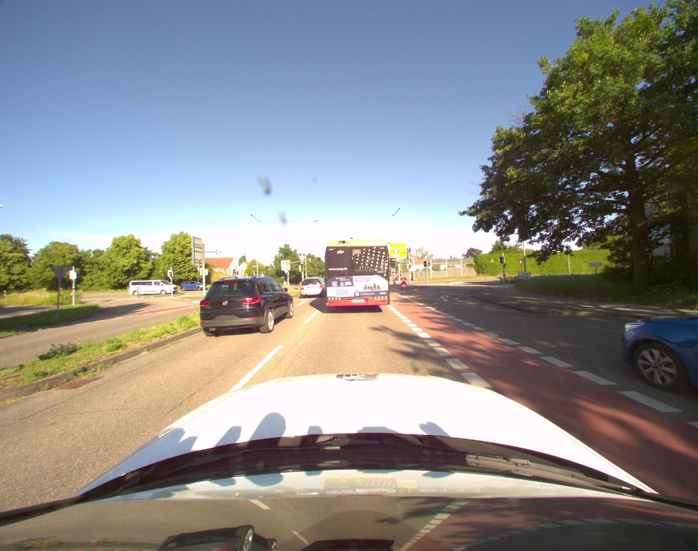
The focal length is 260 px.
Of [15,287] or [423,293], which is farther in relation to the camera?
[15,287]

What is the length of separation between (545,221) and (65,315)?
27725mm

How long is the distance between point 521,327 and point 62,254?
262ft

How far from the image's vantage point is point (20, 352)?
6751 mm

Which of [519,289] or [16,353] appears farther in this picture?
[519,289]

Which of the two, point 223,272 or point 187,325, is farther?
point 223,272

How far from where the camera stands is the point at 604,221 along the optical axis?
1540 centimetres

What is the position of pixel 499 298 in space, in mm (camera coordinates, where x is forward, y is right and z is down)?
(14207, 7939, 1333)

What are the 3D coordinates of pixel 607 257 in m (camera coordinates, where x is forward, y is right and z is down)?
(16.18, 15.69, -1.04)

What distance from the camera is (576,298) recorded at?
12534mm

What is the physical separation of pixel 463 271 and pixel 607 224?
169ft

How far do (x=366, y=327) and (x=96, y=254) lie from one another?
77868 mm

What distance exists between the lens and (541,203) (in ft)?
45.0

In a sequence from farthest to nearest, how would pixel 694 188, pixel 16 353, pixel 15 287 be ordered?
pixel 15 287 → pixel 694 188 → pixel 16 353

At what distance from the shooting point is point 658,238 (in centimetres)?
1525

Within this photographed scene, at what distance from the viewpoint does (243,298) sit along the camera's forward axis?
21.7ft

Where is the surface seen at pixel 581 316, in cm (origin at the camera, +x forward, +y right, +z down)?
(873, 761, 140)

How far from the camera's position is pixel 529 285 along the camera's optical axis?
17.8 meters

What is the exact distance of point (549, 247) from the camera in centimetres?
1593

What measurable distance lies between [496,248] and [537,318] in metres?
68.6

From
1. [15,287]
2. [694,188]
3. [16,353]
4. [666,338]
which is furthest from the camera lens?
[15,287]

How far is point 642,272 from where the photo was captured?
11.1 metres

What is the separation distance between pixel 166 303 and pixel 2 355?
16.7 m
